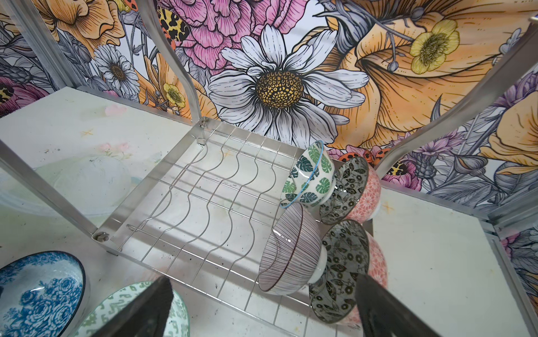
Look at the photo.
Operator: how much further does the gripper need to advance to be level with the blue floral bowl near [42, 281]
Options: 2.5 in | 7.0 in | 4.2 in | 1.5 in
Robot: 4.2 in
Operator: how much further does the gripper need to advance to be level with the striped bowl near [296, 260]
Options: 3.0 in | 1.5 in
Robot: 3.0 in
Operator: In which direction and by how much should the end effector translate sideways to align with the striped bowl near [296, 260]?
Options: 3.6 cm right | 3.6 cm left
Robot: 3.6 cm right
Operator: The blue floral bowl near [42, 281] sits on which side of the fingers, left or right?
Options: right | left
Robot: left
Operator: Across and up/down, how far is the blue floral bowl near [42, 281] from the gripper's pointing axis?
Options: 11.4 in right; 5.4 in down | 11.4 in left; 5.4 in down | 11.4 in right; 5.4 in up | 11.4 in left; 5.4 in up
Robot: 11.4 in left; 5.4 in down
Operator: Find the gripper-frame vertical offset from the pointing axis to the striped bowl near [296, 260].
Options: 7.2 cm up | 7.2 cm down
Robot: 7.2 cm down
